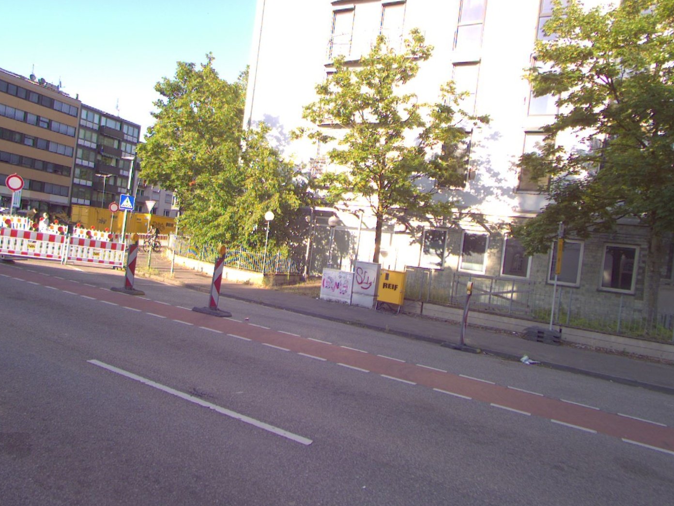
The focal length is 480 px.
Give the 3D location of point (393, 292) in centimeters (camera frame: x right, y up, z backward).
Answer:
(165, -116, -1451)

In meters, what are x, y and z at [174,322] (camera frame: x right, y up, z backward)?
(-2.98, -1.22, -8.46)

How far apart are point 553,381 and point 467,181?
12.2 metres

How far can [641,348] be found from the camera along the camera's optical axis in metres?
12.3

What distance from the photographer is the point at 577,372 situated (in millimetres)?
10201

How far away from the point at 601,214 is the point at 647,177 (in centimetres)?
296

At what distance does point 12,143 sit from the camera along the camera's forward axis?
58533mm

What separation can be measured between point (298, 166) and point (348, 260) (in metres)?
5.08

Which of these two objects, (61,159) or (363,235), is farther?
(61,159)

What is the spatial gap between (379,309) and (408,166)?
4.31 metres

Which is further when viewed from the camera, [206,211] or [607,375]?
[206,211]

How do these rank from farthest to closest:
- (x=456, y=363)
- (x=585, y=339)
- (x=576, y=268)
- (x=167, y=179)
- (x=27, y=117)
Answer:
(x=27, y=117)
(x=167, y=179)
(x=576, y=268)
(x=585, y=339)
(x=456, y=363)

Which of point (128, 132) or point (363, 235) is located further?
point (128, 132)

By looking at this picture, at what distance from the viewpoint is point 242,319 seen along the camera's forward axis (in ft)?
34.0

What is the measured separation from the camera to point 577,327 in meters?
12.9

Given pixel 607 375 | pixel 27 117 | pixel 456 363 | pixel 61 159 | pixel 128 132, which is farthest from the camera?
pixel 128 132

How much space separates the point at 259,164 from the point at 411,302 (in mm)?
8756

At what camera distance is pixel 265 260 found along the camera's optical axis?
21.0 m

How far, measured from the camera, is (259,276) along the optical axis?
17676 mm

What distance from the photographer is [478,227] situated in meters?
19.5

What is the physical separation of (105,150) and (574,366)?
247 ft

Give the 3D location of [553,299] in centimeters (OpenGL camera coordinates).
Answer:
(787, -164, -1838)

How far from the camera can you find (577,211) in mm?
13564
